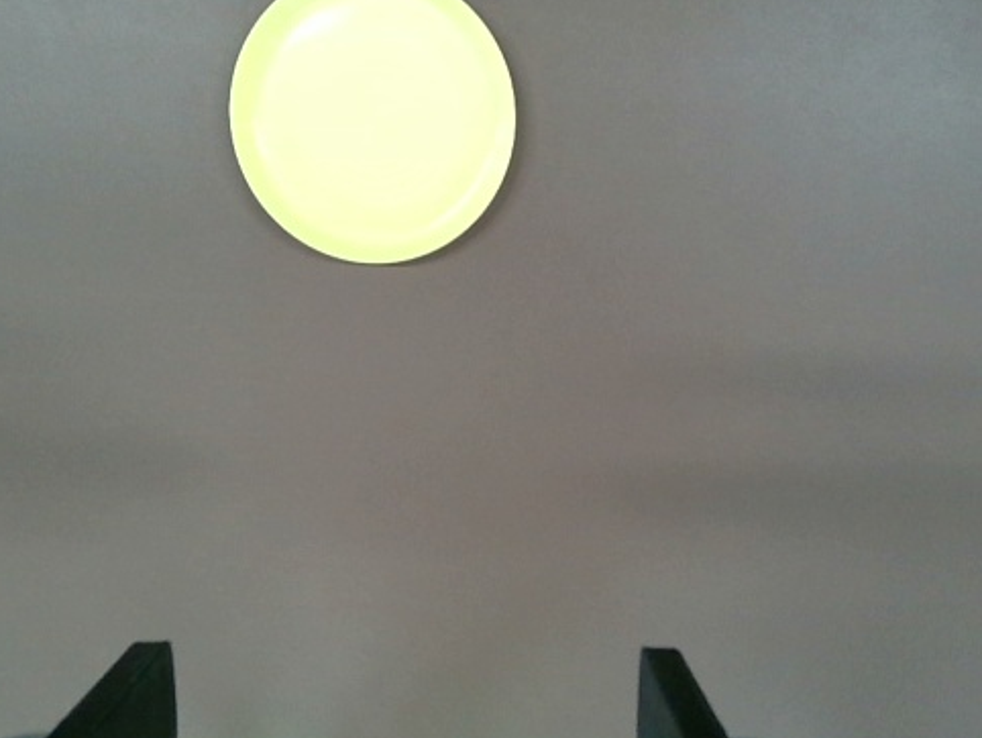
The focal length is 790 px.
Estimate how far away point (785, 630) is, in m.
0.63
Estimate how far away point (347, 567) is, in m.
0.62
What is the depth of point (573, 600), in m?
0.62
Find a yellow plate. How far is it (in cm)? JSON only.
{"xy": [373, 102], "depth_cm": 51.9}
